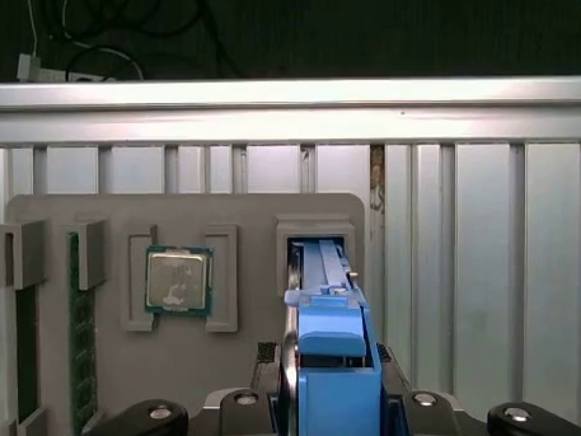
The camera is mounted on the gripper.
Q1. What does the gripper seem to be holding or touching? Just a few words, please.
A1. a blue plastic and metal part

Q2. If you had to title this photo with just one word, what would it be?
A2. Assembly

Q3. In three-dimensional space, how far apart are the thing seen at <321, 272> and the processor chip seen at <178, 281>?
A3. Around 4.7 inches.

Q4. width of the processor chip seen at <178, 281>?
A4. Around 1.4 inches.

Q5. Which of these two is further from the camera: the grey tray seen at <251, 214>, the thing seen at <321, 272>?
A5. The grey tray.

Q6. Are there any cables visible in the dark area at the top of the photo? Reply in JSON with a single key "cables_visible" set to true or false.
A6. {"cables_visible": true}

